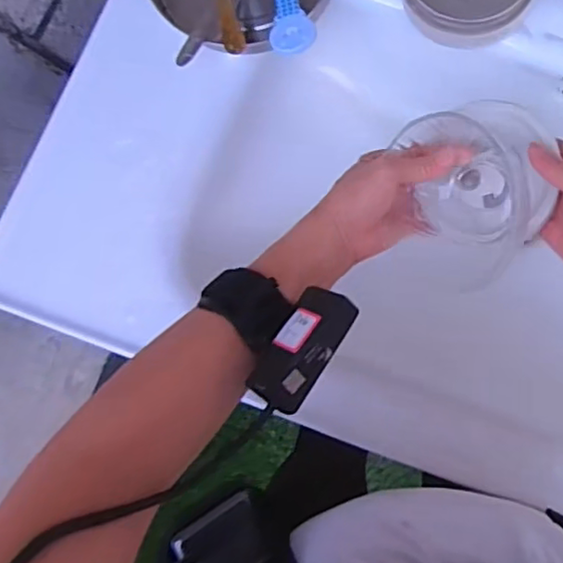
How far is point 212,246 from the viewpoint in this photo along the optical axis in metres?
0.56

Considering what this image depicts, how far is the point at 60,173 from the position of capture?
55.5cm

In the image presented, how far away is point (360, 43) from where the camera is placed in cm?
55.0

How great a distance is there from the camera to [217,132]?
53.6cm

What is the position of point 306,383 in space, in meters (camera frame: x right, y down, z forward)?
(0.019, 0.056, 0.363)

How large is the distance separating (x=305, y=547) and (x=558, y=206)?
29.5 centimetres

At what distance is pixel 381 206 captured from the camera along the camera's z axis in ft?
1.38

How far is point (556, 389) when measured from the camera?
1.559 ft

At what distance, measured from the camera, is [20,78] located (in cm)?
68.5

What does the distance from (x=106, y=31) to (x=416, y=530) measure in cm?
45.4

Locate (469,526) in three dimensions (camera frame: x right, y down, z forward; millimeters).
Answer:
(128, 162, 409)

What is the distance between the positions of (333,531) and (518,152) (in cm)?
29.3

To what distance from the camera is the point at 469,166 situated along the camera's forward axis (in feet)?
1.41

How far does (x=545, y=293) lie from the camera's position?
1.538 feet

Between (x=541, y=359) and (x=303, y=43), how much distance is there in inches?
12.75

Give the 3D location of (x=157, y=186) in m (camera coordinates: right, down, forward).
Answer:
(-0.095, -0.084, 0.544)

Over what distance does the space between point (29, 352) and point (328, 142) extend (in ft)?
1.81

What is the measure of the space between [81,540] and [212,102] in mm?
346
